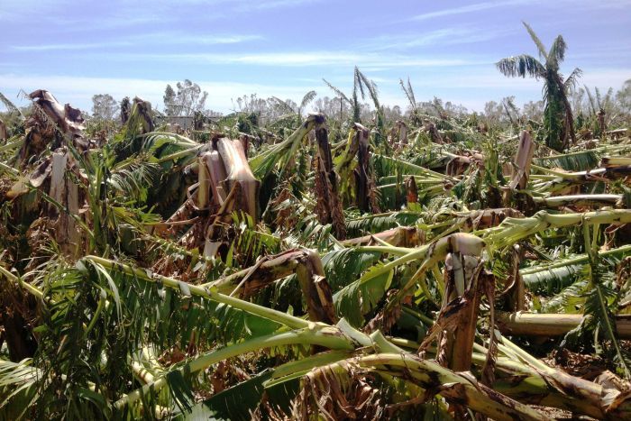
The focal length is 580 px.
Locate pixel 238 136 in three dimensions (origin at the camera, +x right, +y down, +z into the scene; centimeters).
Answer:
(-93, -89, 700)

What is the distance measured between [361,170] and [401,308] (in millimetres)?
2689

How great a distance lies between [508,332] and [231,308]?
1.65m

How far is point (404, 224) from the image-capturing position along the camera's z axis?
4.53m

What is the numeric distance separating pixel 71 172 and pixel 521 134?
12.4ft

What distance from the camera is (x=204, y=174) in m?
4.62

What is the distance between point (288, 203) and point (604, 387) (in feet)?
9.17

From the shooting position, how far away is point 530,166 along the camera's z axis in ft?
17.0

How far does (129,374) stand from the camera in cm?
238

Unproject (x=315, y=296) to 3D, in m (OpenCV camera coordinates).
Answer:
(0.00, 0.39, 2.64)

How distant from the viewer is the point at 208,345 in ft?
8.49

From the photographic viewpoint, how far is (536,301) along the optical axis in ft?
11.7

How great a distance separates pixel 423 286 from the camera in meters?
3.06

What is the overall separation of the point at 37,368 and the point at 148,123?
6337 millimetres

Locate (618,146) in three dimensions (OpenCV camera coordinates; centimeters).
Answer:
(448, -95, 860)

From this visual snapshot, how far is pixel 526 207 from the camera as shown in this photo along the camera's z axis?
184 inches

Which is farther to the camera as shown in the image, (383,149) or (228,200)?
(383,149)

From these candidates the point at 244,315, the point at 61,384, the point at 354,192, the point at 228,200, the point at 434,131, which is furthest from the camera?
the point at 434,131

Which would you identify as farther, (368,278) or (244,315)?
(368,278)

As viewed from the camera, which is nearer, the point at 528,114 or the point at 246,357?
the point at 246,357

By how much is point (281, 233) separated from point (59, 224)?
4.77 ft

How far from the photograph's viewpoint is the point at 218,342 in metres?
2.51

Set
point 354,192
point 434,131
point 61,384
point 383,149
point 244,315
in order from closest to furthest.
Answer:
1. point 61,384
2. point 244,315
3. point 354,192
4. point 383,149
5. point 434,131
